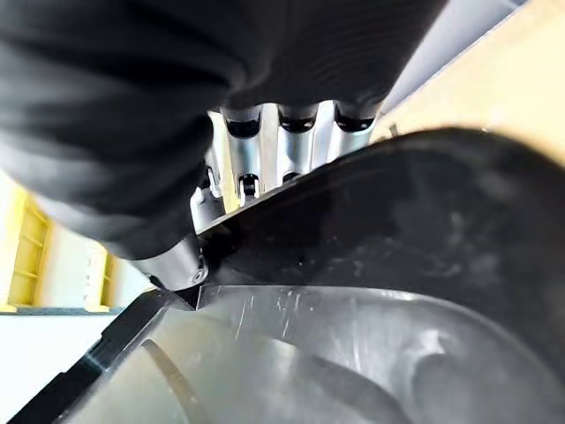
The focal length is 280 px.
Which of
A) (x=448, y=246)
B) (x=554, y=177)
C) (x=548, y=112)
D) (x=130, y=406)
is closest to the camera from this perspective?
(x=554, y=177)

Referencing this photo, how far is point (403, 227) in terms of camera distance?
0.266ft

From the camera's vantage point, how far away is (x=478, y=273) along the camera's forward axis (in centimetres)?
7.3

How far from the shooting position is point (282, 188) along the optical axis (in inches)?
3.41

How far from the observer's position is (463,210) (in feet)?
0.237

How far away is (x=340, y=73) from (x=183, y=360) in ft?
0.412

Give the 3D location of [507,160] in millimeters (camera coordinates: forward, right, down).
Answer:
(63, 54, -15)

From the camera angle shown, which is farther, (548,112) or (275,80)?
(548,112)

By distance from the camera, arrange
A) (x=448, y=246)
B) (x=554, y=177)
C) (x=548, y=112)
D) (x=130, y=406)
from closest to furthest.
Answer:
(x=554, y=177)
(x=448, y=246)
(x=130, y=406)
(x=548, y=112)

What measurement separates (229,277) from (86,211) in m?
0.071

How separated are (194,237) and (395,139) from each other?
0.070m

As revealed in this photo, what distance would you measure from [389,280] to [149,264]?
3.08 inches

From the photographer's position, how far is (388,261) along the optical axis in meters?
0.088

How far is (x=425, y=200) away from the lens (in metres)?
0.076

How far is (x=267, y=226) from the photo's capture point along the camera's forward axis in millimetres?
97

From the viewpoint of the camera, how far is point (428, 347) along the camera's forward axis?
0.081 meters

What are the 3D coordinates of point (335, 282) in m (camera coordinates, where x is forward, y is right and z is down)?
(0.103, 0.024, 0.021)

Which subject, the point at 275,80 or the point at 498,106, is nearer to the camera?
the point at 275,80

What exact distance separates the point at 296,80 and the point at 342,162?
24 mm

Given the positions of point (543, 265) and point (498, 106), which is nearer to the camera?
point (543, 265)

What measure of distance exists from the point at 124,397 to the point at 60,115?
132 mm

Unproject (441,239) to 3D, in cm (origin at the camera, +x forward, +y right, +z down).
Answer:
(7.9, 4.8, 0.4)

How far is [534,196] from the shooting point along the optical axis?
0.198ft
